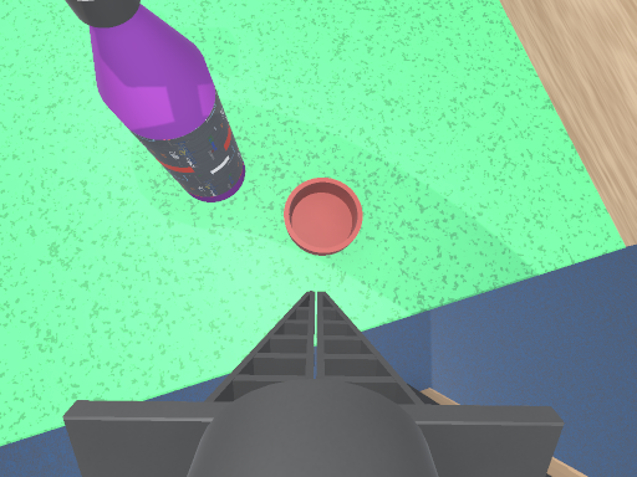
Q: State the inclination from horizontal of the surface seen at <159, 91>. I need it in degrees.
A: 64
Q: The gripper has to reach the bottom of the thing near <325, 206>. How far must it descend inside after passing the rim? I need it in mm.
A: 23
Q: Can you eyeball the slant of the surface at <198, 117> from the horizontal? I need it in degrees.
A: 90
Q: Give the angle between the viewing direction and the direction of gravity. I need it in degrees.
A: 14
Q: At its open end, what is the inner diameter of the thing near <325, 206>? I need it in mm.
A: 63
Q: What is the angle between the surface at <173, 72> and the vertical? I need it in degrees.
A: 26
